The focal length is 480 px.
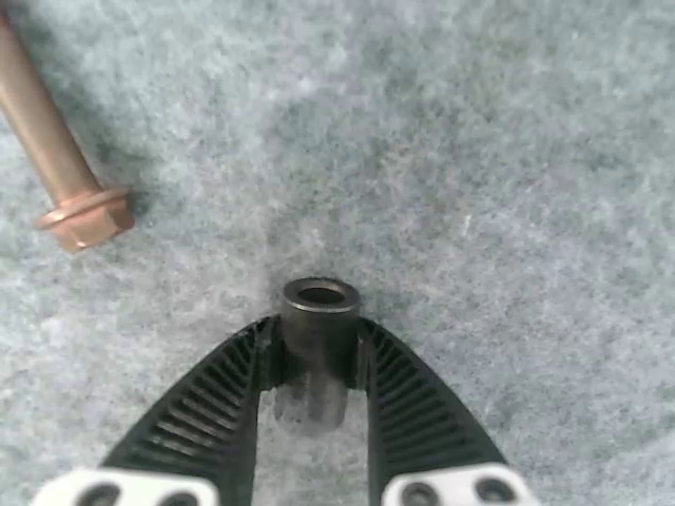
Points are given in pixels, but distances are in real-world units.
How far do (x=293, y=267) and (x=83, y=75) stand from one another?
0.061 m

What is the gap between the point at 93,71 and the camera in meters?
0.100

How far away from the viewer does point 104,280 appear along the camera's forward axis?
0.378 ft

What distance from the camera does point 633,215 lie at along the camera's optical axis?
0.363 feet

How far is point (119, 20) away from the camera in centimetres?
9.7

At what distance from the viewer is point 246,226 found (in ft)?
0.363

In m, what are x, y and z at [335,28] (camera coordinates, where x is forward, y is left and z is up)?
(0.097, -0.001, 0.045)

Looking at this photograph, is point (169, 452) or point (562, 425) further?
point (562, 425)

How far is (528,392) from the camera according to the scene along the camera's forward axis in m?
0.126

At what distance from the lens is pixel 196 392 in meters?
0.093

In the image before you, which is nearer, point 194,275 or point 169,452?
point 169,452

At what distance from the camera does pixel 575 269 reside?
115 millimetres

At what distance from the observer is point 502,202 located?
0.358 feet

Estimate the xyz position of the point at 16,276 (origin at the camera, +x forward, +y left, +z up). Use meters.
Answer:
(0.115, 0.076, -0.007)

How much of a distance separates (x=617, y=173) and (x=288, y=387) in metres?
0.089

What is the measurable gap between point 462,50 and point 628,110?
1.52 inches

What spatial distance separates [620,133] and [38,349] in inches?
5.79

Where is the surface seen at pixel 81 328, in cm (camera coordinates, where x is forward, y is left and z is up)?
(11.9, 6.2, -2.0)

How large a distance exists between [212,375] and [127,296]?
34 millimetres
